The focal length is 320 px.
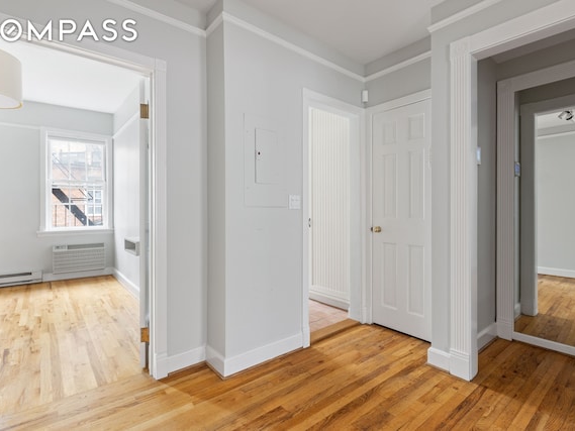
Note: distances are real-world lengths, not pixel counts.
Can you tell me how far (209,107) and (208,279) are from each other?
4.50 ft

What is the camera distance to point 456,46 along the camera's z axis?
2.36 m

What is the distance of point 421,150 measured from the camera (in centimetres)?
298

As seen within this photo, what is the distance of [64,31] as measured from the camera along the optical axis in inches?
74.3

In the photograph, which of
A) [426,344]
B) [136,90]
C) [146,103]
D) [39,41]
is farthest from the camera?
[136,90]

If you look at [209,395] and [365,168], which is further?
[365,168]

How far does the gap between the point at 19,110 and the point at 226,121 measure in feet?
15.9

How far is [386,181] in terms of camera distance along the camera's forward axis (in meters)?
3.26

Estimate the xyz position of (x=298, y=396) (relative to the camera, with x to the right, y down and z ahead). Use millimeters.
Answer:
(71, 1197, 2099)

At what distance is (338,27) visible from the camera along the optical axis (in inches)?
109

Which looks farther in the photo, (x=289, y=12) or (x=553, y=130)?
(x=553, y=130)

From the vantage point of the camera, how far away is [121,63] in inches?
84.3

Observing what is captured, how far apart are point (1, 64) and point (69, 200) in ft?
12.3

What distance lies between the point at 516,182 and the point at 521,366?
173cm

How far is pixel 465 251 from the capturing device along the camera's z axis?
2328 mm

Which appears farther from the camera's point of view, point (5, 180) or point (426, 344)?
point (5, 180)

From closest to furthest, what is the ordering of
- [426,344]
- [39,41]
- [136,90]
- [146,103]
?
1. [39,41]
2. [146,103]
3. [426,344]
4. [136,90]

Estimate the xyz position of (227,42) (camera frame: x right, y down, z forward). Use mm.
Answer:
(-442, -1276, 2324)

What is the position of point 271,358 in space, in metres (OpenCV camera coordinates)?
(-0.14, 1.18, 2.60)

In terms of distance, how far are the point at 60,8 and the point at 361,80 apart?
2.66m

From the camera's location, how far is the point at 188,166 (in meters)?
2.43

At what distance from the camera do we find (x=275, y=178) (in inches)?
104

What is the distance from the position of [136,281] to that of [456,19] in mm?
4685
